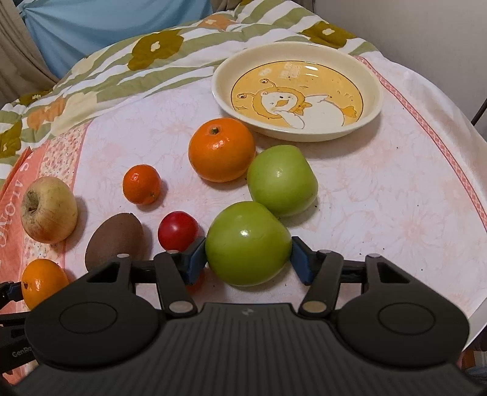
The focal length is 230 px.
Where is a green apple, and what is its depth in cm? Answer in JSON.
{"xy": [247, 245], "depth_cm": 11.5}
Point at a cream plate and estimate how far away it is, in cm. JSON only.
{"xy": [291, 91], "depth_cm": 25.7}
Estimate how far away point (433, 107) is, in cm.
21.9
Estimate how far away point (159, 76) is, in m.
0.654
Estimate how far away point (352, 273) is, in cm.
8.9
